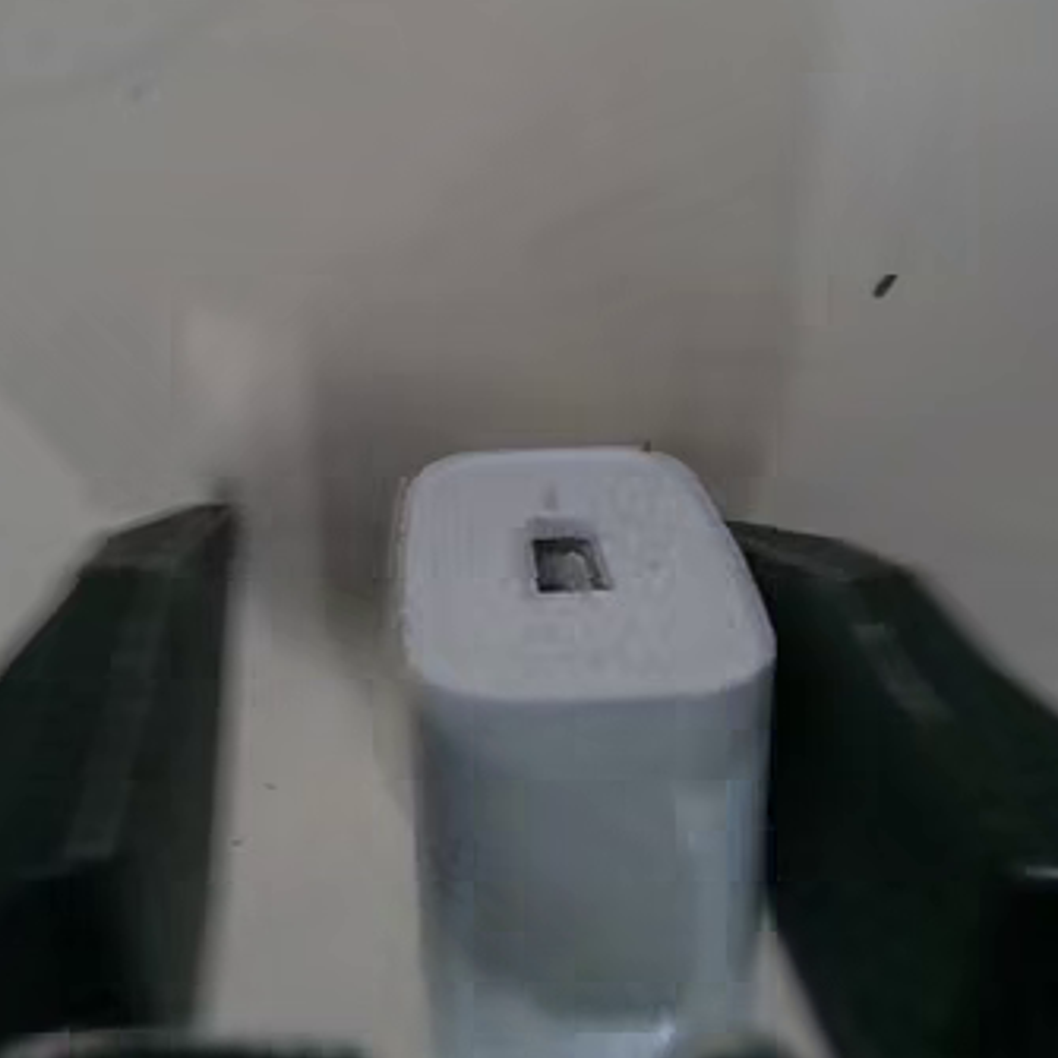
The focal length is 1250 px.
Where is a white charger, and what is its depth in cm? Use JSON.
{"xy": [579, 715], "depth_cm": 7.7}
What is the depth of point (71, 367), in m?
0.10
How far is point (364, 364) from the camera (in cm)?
10.3
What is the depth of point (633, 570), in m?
0.09
